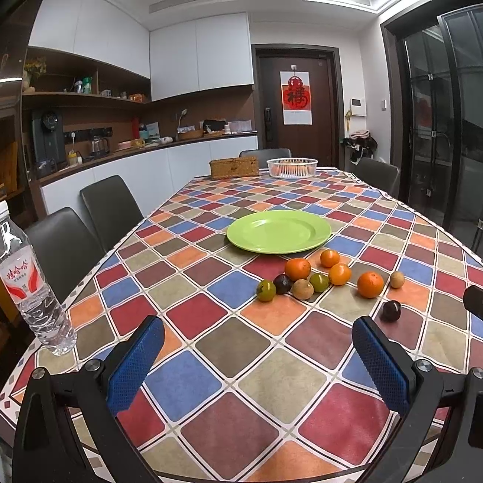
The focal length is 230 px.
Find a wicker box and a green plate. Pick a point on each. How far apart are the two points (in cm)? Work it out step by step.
Wicker box: pixel (233, 167), depth ≈ 112.7 cm
Green plate: pixel (278, 232), depth ≈ 50.0 cm
Difference across the image ≈ 43.8 cm
Depth difference = 112.7 - 50.0 = 62.7 cm
Straight-line distance = √(difference across the image² + depth difference²) = √(43.8² + 62.7²) = 76.5 cm
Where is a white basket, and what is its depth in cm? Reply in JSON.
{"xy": [286, 168], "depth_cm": 103.4}
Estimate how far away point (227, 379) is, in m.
0.210
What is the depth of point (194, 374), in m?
0.214
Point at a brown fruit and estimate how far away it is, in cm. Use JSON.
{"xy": [302, 291], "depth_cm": 30.2}
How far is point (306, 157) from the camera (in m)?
2.493
